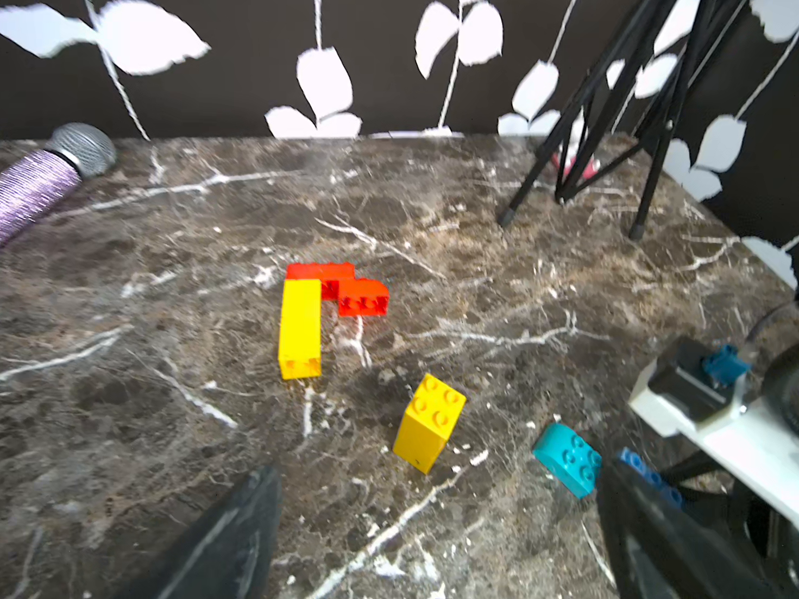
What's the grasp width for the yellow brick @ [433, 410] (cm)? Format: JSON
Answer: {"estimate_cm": 3.2}
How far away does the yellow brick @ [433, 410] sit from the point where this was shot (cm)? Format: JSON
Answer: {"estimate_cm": 24.2}
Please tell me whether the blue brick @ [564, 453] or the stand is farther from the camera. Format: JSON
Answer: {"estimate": "stand"}
